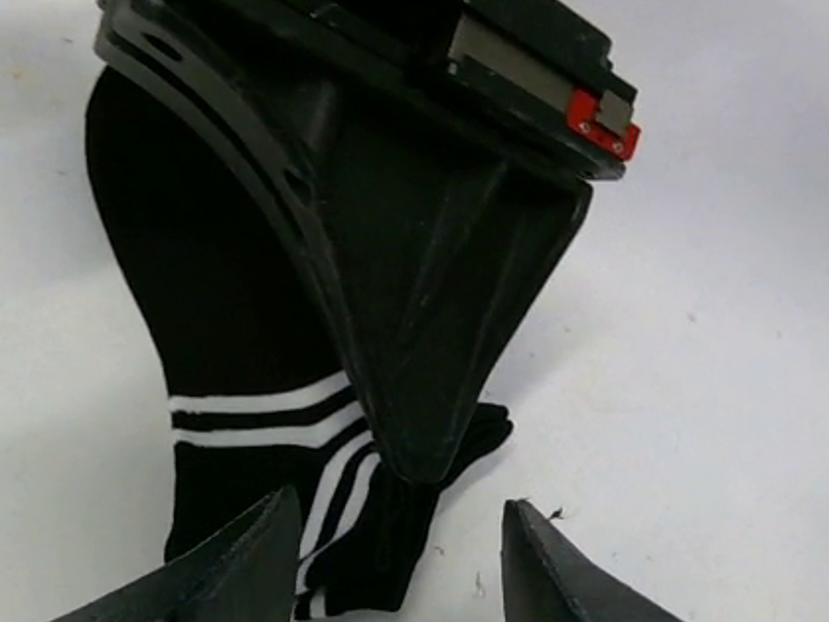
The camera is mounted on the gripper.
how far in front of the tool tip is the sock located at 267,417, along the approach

5.4 centimetres

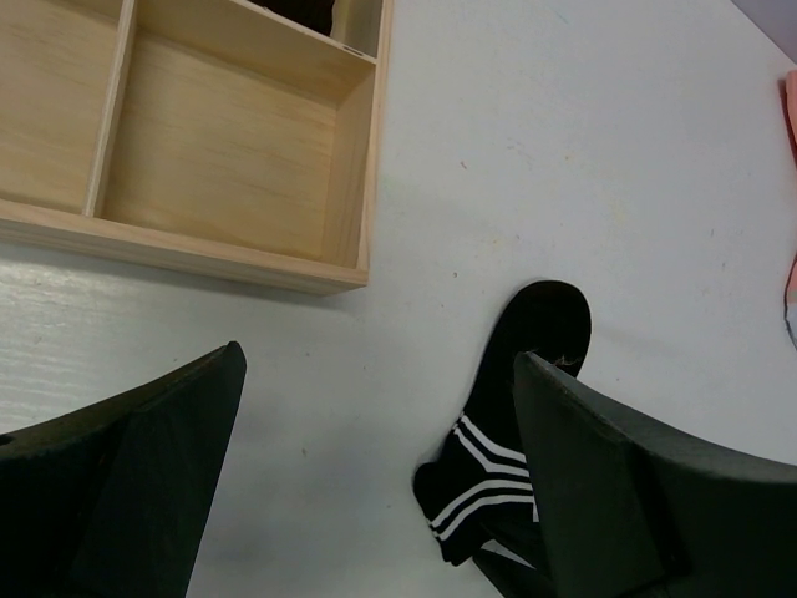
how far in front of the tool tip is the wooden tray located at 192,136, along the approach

13.2 centimetres

